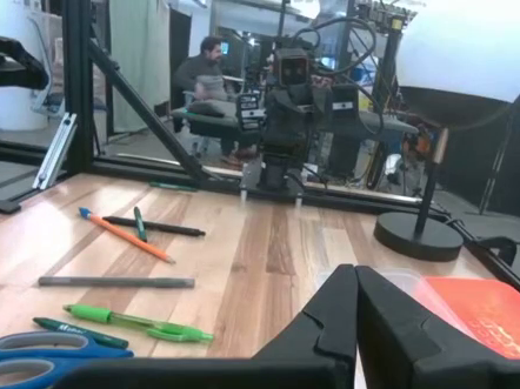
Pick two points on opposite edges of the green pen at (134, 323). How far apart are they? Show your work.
True size: about 13.5 cm
Edges: (65, 309), (210, 340)
Apparent size = sqrt((210 - 65)^2 + (340 - 309)^2) = 148 px
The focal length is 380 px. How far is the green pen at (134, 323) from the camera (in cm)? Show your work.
Depth = focal length * true size / apparent size = 380 * 13.5 / 148 = 34.7 cm
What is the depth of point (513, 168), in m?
4.007
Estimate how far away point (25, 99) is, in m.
3.700
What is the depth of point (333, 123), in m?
0.591
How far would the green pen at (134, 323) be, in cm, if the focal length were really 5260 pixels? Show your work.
Depth = focal length * true size / apparent size = 5260 * 13.5 / 148 = 479.8 cm
